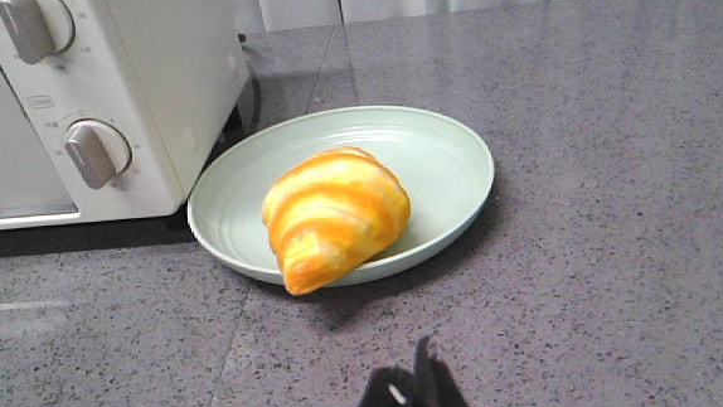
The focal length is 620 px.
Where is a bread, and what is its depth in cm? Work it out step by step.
Location: (336, 208)
Endpoints: (273, 249), (393, 175)
Apparent span = sqrt((393 - 273)**2 + (249 - 175)**2) = 141 px
Real span ~ 7.6 cm
Depth = focal length * real span / apparent span = 620 * 7.6 / 141 = 33.4 cm
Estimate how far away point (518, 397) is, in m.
0.28
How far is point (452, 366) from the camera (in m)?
0.30
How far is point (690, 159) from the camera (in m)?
0.42
